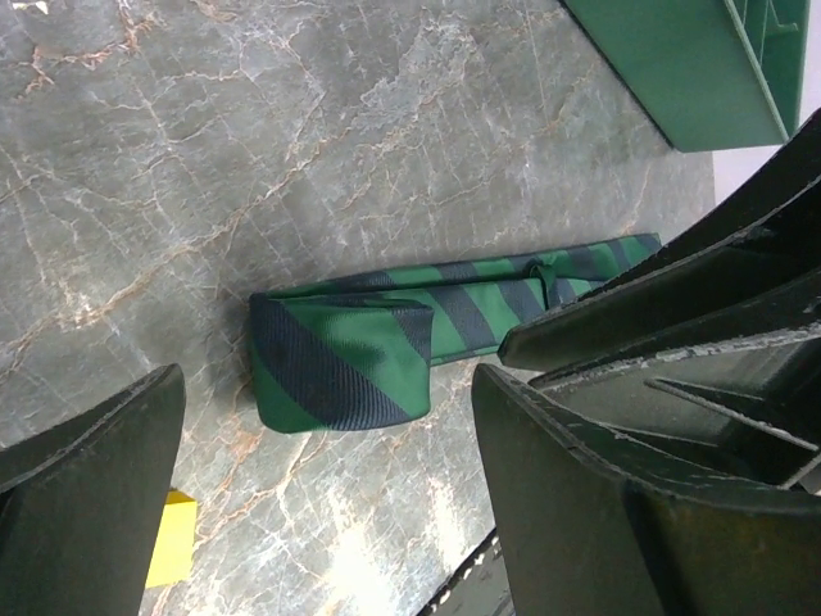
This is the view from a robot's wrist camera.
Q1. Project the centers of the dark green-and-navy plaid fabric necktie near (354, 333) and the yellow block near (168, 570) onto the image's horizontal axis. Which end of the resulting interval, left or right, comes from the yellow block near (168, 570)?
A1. Left.

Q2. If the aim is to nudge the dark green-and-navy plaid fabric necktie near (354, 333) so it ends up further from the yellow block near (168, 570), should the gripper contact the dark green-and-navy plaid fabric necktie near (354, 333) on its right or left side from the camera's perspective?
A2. Left.

